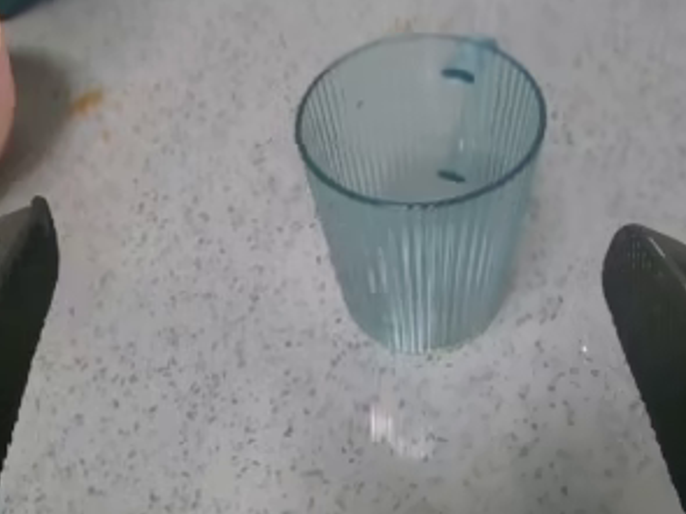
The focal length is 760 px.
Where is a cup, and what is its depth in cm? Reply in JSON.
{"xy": [422, 110], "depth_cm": 30.9}
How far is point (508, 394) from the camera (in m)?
0.307
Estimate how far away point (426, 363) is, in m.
0.321
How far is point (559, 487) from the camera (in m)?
0.281
